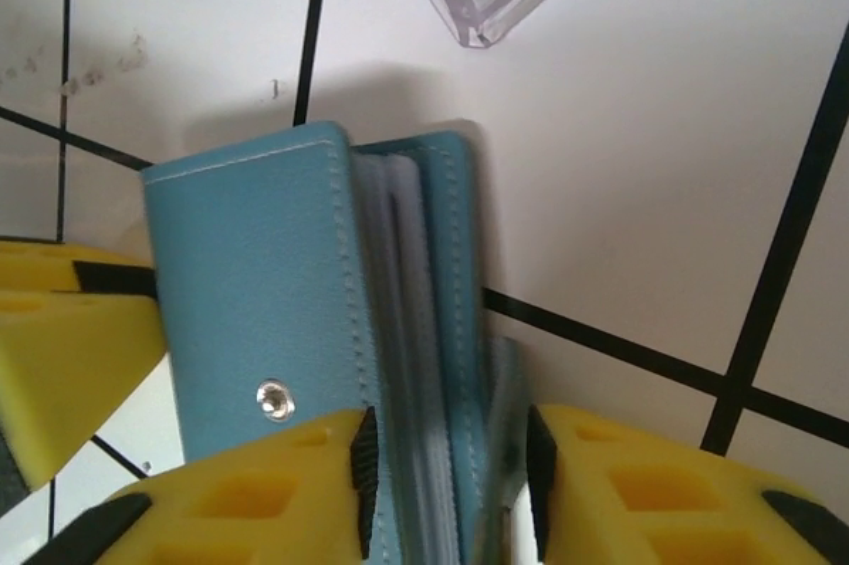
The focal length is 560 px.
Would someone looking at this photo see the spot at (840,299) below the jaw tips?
no
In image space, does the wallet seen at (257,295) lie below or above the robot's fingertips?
above
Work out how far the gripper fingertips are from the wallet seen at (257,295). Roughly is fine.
2 inches
